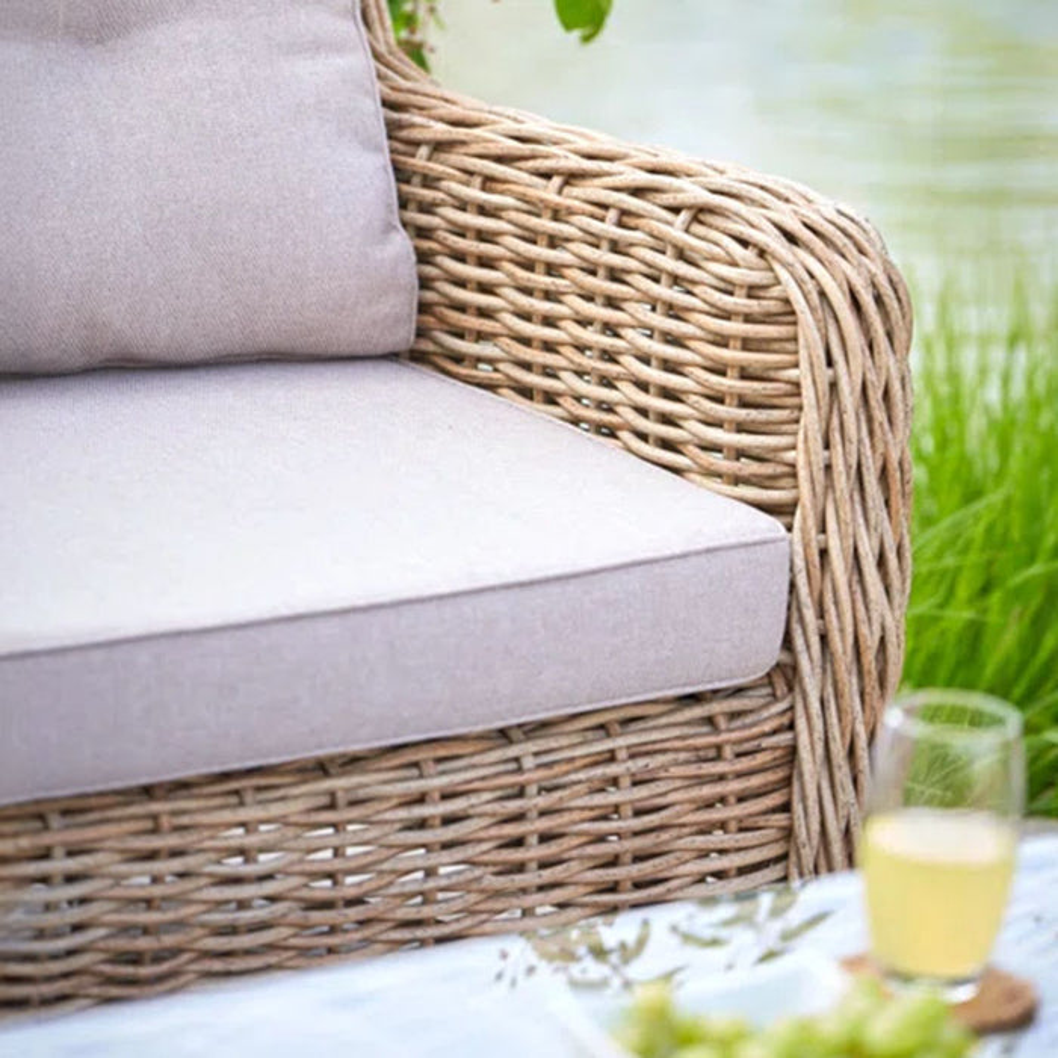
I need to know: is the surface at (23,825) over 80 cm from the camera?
Yes.
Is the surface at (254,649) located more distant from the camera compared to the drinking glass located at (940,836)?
Yes.
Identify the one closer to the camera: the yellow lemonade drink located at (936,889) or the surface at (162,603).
The yellow lemonade drink located at (936,889).
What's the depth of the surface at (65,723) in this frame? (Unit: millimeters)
1621 mm.
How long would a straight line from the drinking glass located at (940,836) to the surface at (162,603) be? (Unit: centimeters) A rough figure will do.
57 cm.
